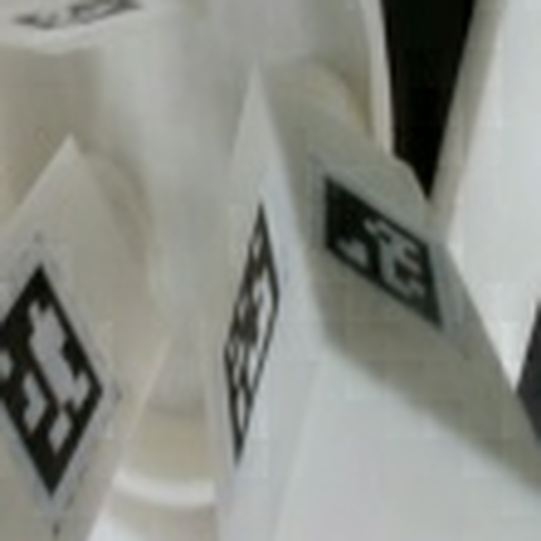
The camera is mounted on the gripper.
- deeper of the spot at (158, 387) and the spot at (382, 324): spot at (158, 387)
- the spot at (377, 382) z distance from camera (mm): 102
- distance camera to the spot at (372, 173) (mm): 148
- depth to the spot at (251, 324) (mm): 134
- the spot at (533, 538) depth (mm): 104
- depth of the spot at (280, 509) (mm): 108
